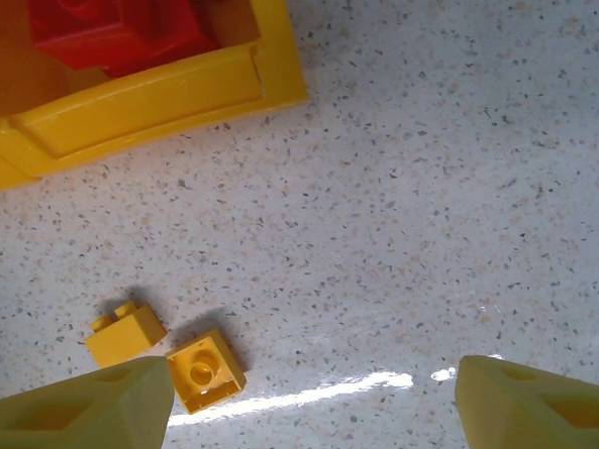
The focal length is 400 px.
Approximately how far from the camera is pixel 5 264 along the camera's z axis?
210 millimetres

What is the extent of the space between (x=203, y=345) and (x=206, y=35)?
138 mm

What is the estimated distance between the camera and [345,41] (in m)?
0.172

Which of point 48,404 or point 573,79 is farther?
point 573,79

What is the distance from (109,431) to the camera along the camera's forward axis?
0.067 m

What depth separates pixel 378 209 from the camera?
180mm

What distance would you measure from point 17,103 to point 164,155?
0.199 feet

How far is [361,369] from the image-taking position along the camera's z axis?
0.631 ft

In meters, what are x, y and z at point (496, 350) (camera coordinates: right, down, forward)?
(0.093, 0.059, 0.182)

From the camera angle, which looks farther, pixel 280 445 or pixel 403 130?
pixel 280 445

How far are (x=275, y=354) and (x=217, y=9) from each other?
16.3cm

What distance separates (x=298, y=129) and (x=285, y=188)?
0.027 metres

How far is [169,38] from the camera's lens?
0.148m

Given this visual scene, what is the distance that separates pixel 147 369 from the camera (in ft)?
0.268

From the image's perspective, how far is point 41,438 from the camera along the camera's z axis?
5.9 cm

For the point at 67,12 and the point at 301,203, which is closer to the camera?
the point at 67,12

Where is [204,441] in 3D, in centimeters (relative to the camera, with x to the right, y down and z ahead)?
(-5.1, 11.6, 21.0)

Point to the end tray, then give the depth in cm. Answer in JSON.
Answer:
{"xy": [144, 100], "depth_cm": 14.3}
